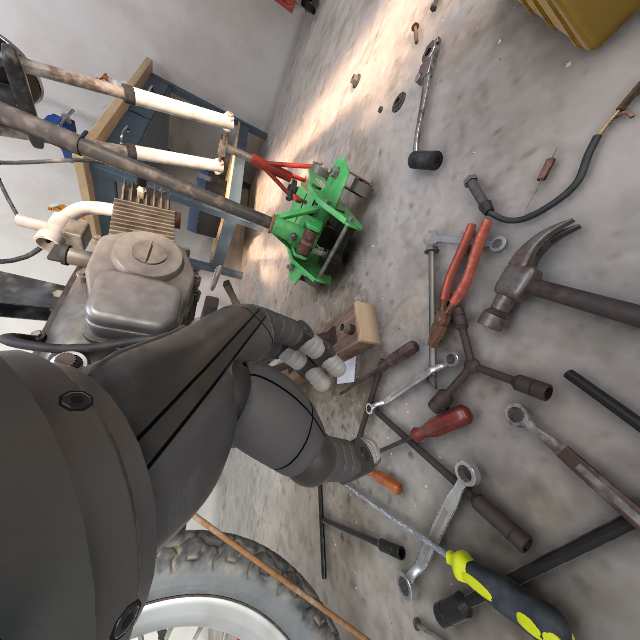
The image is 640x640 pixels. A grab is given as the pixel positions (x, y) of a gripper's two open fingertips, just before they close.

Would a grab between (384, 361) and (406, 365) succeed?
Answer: No

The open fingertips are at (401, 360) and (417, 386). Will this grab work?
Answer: No

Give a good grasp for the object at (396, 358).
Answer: [[374, 367], [382, 388]]

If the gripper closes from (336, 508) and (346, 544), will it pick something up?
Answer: Yes

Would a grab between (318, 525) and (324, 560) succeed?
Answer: No

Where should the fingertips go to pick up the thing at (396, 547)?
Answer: [[354, 520], [356, 542]]

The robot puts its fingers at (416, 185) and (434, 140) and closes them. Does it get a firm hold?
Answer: Yes

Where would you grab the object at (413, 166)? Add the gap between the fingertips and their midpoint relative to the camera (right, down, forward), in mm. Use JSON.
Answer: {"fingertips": [[420, 177], [434, 149]], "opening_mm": 48, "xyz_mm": [191, -278, 466]}

